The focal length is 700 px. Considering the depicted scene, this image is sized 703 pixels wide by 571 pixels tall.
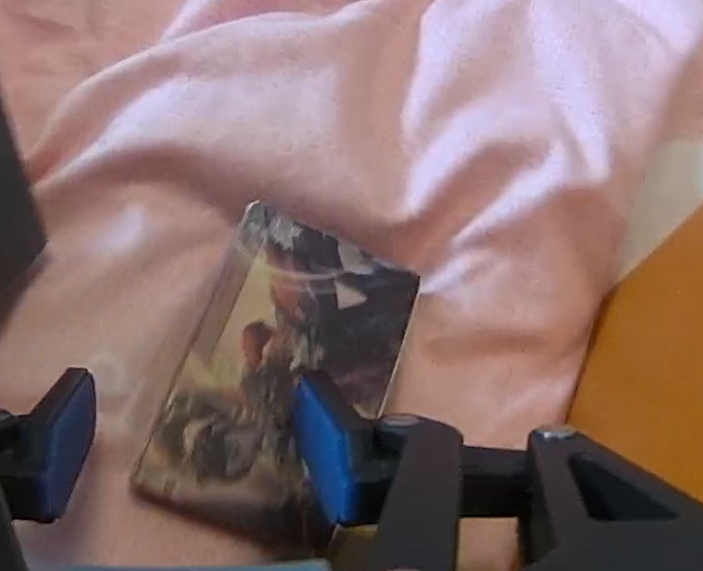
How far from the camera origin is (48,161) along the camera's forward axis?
21.1 centimetres

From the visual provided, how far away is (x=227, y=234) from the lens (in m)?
0.21

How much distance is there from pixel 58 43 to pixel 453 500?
9.16 inches

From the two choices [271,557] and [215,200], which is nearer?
[271,557]

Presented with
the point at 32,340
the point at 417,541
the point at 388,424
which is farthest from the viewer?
the point at 32,340

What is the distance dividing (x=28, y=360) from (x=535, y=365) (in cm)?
15.8

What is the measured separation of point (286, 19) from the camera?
0.781 ft

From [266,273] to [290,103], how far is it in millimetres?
57

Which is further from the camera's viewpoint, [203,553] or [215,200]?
[215,200]

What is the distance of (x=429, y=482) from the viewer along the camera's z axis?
8.7 centimetres

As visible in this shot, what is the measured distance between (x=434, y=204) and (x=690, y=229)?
0.08 metres

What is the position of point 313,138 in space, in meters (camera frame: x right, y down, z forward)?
(-0.011, -0.046, 0.220)

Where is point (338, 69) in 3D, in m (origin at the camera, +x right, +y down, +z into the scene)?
(-0.003, -0.071, 0.231)

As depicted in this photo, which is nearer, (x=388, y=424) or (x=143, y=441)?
(x=388, y=424)

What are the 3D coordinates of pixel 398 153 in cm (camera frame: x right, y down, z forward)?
(1.6, -4.3, 23.0)

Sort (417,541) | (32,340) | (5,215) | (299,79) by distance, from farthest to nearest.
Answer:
(299,79) > (32,340) > (5,215) > (417,541)

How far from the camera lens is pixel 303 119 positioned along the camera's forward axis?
221 millimetres

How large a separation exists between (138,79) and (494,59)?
0.12 m

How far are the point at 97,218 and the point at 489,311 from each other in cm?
12.6

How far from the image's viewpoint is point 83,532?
6.86 inches

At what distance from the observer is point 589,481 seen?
89 mm

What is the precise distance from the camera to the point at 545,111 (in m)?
0.23

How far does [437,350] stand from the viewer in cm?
22.0
